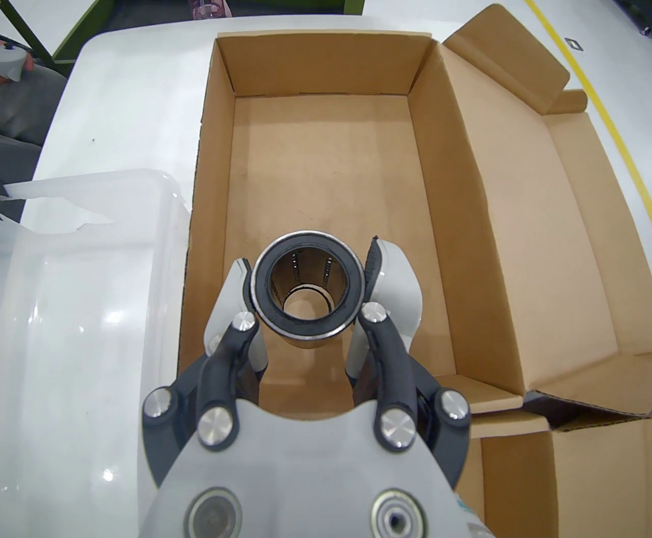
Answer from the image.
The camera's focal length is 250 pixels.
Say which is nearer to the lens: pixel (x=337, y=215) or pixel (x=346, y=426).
Pixel (x=346, y=426).

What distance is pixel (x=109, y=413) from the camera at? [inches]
7.7 in.

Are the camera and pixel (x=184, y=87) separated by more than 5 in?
Yes.

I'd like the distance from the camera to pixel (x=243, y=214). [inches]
9.4 in.

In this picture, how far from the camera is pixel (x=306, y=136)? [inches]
10.4 in.

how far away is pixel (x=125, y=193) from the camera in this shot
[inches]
6.1 in.

